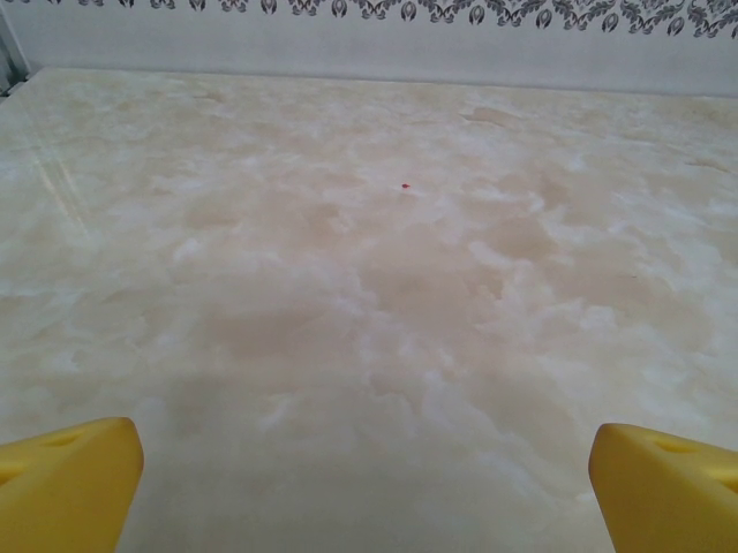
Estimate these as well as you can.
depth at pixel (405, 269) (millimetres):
231
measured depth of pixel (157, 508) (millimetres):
148
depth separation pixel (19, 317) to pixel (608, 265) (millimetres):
41
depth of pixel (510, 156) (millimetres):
312
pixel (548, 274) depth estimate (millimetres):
233
